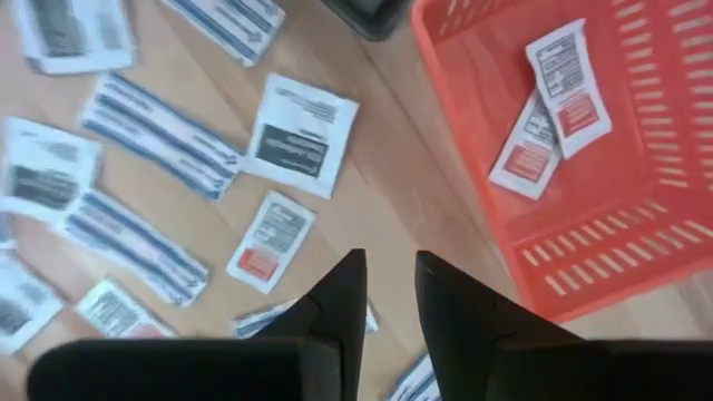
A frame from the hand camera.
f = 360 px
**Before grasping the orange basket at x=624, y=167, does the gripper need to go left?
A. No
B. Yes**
A

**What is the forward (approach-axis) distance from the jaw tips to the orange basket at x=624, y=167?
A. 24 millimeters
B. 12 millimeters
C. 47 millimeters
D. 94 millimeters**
D

